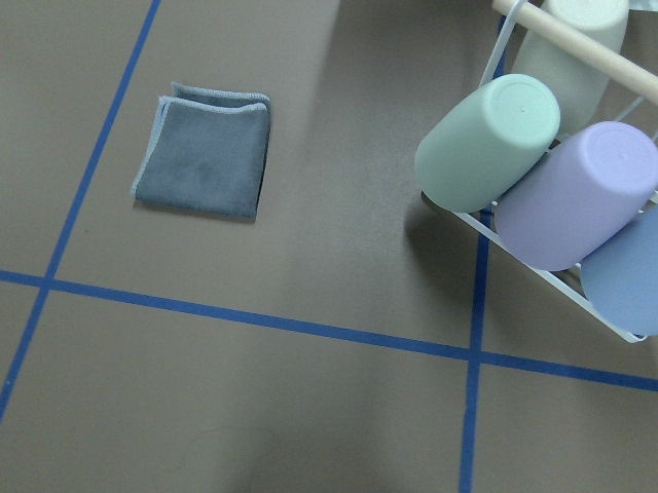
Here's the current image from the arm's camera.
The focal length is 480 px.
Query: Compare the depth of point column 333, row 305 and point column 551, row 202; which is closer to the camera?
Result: point column 551, row 202
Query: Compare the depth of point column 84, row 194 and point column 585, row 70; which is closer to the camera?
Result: point column 585, row 70
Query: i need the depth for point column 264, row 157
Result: 48 cm
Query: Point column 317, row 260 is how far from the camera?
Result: 44 cm
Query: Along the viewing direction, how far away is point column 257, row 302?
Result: 44 cm
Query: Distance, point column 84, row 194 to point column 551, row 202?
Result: 43 cm
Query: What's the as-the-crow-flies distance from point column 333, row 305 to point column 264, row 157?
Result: 17 cm
